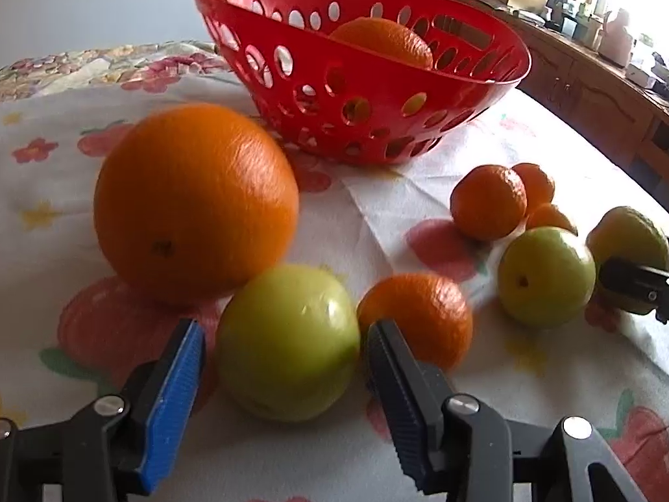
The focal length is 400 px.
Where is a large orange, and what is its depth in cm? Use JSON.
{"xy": [196, 204], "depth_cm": 12.1}
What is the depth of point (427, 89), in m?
0.178
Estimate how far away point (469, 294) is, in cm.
18.7
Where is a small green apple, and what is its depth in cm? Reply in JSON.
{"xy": [287, 341], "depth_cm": 11.1}
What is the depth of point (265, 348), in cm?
11.0
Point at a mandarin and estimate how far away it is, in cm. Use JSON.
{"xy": [416, 321], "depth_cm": 12.6}
